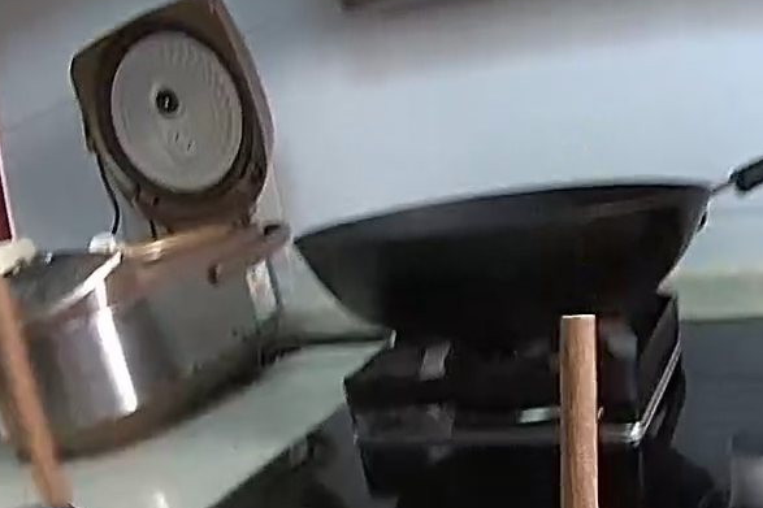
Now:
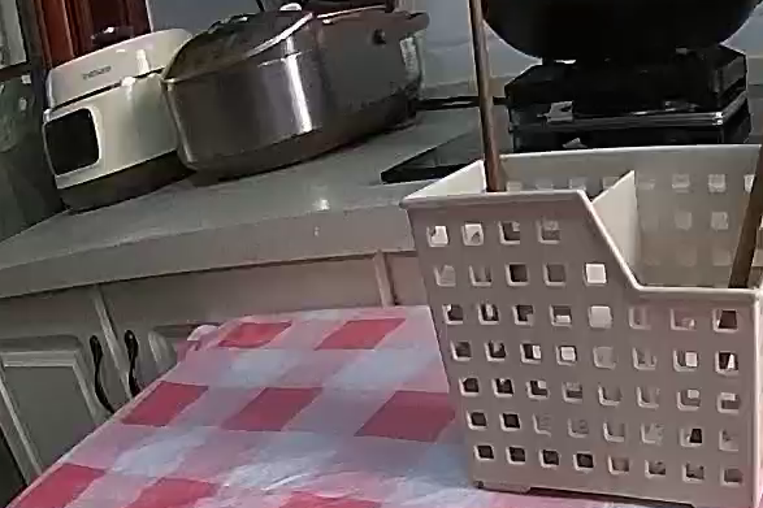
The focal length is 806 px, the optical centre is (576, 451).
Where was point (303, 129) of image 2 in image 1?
[124, 407]
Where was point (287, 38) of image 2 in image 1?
[97, 287]
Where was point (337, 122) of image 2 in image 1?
[168, 391]
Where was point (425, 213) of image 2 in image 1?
out of view
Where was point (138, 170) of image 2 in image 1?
out of view
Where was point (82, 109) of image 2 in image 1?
out of view
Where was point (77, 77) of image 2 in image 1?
out of view
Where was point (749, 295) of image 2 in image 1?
out of view
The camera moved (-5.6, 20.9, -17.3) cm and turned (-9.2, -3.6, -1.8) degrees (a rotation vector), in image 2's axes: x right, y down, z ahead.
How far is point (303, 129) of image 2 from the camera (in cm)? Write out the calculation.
Match in image 1: (124, 407)
Lens distortion: too large to triangulate
Depth ≈ 82.8 cm
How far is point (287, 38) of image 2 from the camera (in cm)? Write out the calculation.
Match in image 1: (97, 287)
Lens distortion: too large to triangulate
Depth ≈ 76.4 cm
